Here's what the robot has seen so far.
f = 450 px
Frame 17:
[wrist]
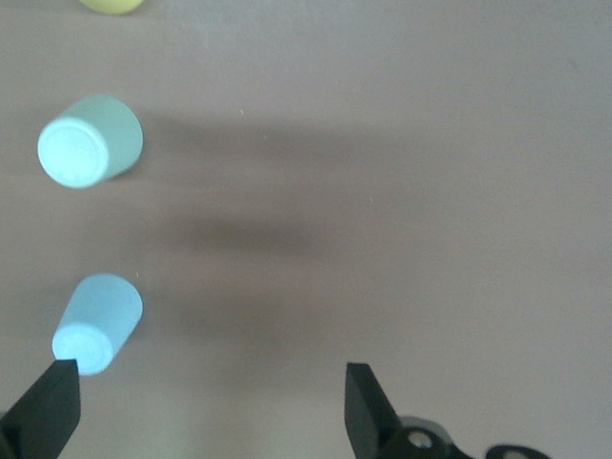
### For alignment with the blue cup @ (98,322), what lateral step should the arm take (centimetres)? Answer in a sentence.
The side offset from the fingertips to the blue cup @ (98,322) works out to 12.3 centimetres left.

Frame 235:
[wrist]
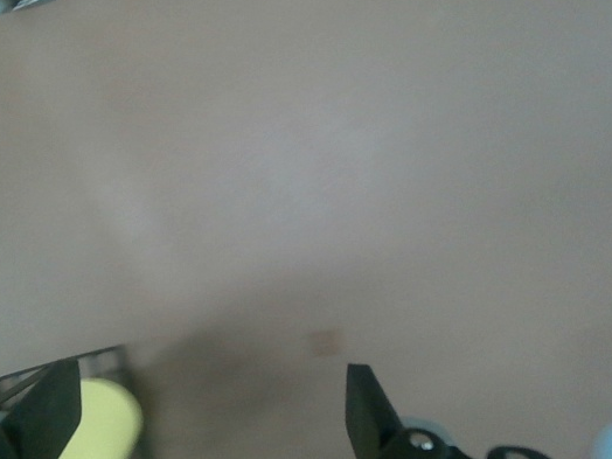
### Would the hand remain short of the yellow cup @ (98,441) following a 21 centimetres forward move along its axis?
nope

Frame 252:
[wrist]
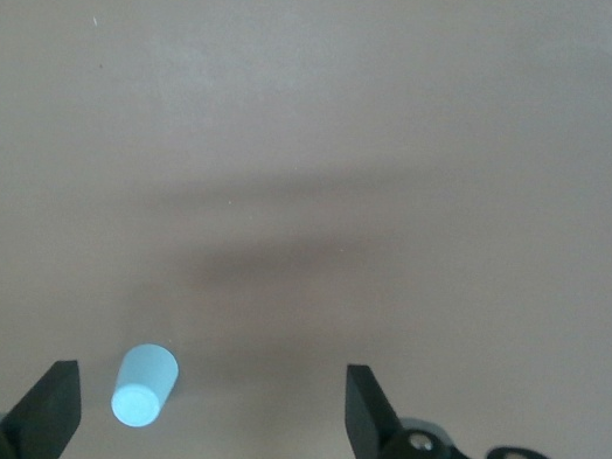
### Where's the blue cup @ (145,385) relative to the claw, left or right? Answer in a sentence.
The blue cup @ (145,385) is positioned to the gripper's left.

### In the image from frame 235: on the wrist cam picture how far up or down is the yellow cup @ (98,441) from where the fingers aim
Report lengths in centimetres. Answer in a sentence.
Aligning the fingers with the yellow cup @ (98,441), as seen in the wrist camera, takes a vertical move of 12.0 centimetres down.

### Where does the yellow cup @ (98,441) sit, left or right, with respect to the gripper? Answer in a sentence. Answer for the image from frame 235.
Aligning the TCP with the yellow cup @ (98,441) requires a shift to the left.

